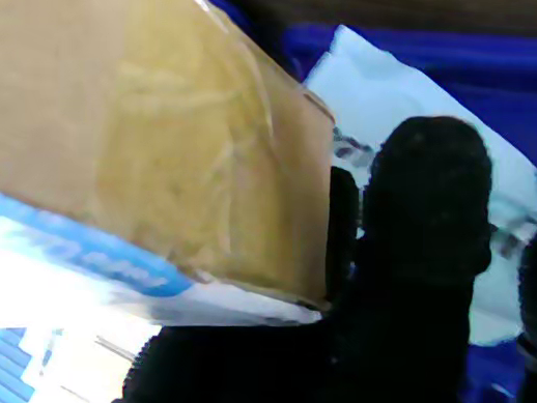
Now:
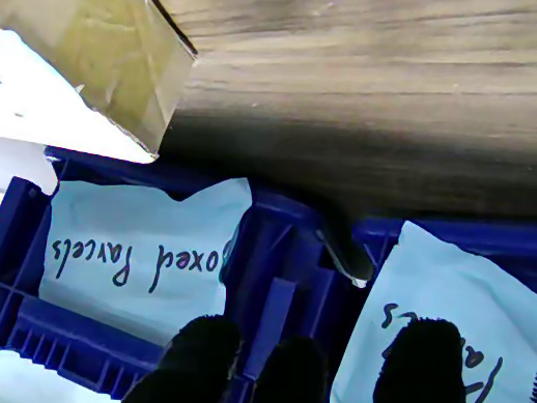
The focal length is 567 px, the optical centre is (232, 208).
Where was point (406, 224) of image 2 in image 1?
[341, 29]
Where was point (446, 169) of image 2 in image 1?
out of view
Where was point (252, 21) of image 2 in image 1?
out of view
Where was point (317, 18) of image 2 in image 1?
out of view
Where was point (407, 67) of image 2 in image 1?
out of view
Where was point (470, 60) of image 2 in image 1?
out of view
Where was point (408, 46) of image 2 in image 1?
out of view
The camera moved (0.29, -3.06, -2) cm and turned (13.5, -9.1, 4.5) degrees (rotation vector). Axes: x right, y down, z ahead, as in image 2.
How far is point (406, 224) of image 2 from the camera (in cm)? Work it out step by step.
Same point in image 1: (341, 29)
Lens distortion: small
With the camera's turn undone = (341, 29) rotated by (-13.5, 9.1, -4.5) degrees = (421, 153)
Shift in y = 153 - 224 = -71 px
Pixels from centre = 153 - 208 = -55 px
Depth = (focal length × move down - pixels from centre × move ahead) / shift = (567 × (-3.06) - (-55) × (-2)) / (-71) = (-1735.02 - 110) / (-71) = -1845.02 / (-71) = 26.0 cm
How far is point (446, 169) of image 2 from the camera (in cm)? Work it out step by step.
Same point in image 1: out of view, so can't triangulate
Estimated depth ≈ 22.9 cm
